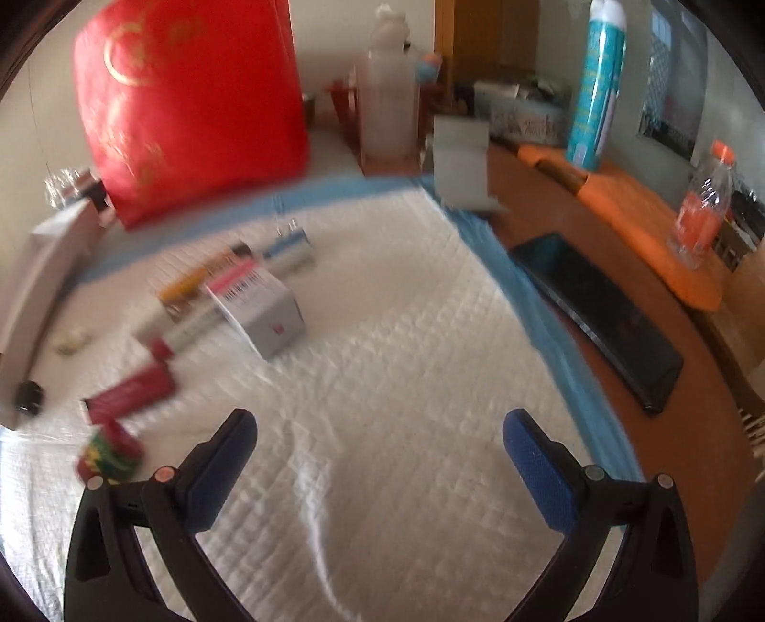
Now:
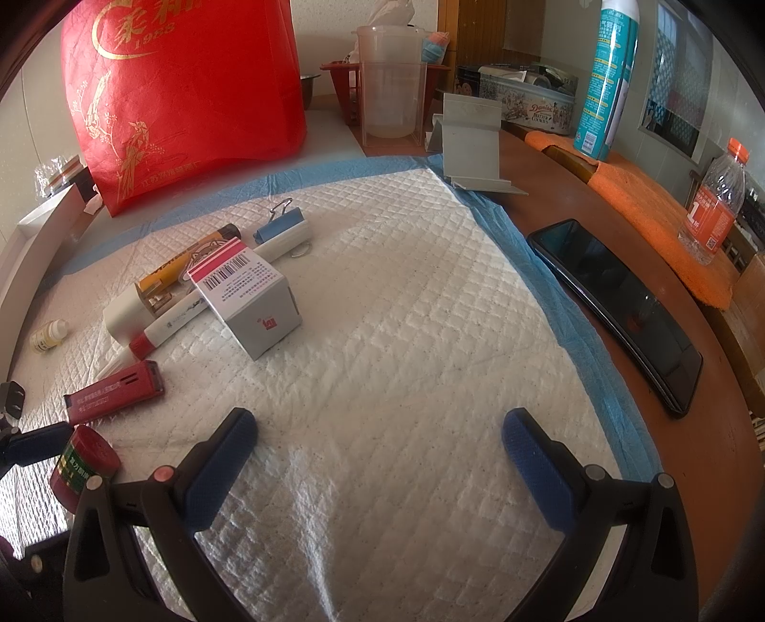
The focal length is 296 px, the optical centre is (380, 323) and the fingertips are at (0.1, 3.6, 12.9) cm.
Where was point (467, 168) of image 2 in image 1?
[456, 188]
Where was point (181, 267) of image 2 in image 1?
[199, 280]
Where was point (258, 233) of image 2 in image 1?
[267, 251]
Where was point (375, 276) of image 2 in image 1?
[369, 289]
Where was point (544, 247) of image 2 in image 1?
[525, 260]
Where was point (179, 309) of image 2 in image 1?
[197, 318]
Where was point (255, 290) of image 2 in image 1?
[265, 301]
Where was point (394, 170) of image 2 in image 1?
[389, 191]
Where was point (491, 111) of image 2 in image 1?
[479, 132]
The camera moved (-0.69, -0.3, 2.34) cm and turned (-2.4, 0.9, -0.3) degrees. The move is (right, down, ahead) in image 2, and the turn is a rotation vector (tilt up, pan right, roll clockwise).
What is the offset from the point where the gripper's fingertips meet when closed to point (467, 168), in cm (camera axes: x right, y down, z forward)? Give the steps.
Same point in image 1: (456, 188)
Lens distortion: too large to triangulate
Depth by eye: about 22.6 cm
Right of the camera: about 7.7 cm
Down from the camera: about -13.6 cm
From the fingertips = (right, down, depth) - fingertips = (7.7, -13.6, 22.6) - (0.1, 3.6, 12.9) = (7.6, -17.2, 9.7) cm
Would closing now pinch that exact spot? no
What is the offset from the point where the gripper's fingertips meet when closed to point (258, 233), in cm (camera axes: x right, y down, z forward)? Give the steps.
Same point in image 1: (267, 251)
Lens distortion: small
Corrected for the turn = (267, 251) rotated by (2.4, -0.9, 0.3) degrees = (261, 237)
Parallax in y = 237 - 233 = 4 px, too small to triangulate
Depth by eye: about 17.2 cm
Right of the camera: about -7.8 cm
Down from the camera: about -5.8 cm
From the fingertips = (right, down, depth) - fingertips = (-7.8, -5.8, 17.2) - (0.1, 3.6, 12.9) = (-7.9, -9.4, 4.3) cm
Would closing now pinch that exact spot? no
